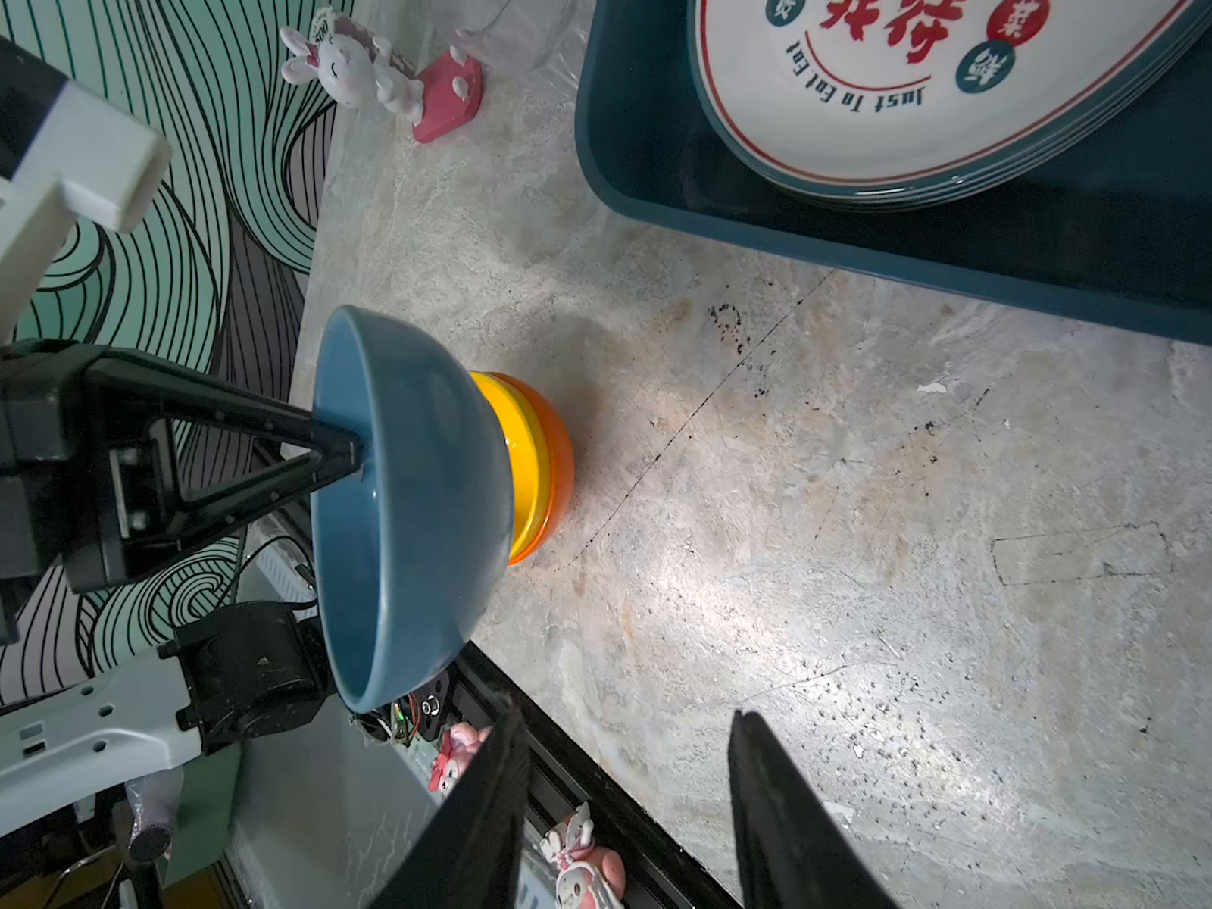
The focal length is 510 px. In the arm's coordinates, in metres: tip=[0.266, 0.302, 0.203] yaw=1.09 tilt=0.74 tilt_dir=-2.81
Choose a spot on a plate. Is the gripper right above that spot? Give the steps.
Plate: at (874, 102)
Going straight down, the gripper lands at: (619, 739)
Error right in the image ≈ 0.025 m
Error up in the image ≈ 0.188 m
Image right, in the arm's axes = (cos(yaw), sin(yaw)) = (cos(1.09), sin(1.09)) = (0.462, 0.887)
Image up, in the arm's axes = (-sin(yaw), cos(yaw)) = (-0.887, 0.462)
Move = error right × image right + error up × image up = 0.025 × (0.462, 0.887) + 0.188 × (-0.887, 0.462) = (-0.155, 0.109) m
Target = tip + move = (0.266, 0.302) + (-0.155, 0.109) = (0.111, 0.411) m
Distance to move = √((-0.155)² + 0.109²) = 0.189 m
Lined up (within 0.02 m)? 0.189 ≥ 0.02, so no
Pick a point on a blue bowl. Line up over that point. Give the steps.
Blue bowl: at (415, 522)
Going straight down, the gripper lands at: (619, 739)
Error right in the image ≈ -0.068 m
Error up in the image ≈ 0.032 m
Image right, in the arm's axes = (cos(yaw), sin(yaw)) = (cos(1.09), sin(1.09)) = (0.462, 0.887)
Image up, in the arm's axes = (-sin(yaw), cos(yaw)) = (-0.887, 0.462)
Move = error right × image right + error up × image up = -0.068 × (0.462, 0.887) + 0.032 × (-0.887, 0.462) = (-0.060, -0.046) m
Target = tip + move = (0.266, 0.302) + (-0.060, -0.046) = (0.206, 0.256) m
Distance to move = √((-0.060)² + (-0.046)²) = 0.076 m
Lined up before moving (within 0.02 m)? 0.076 ≥ 0.02, so no
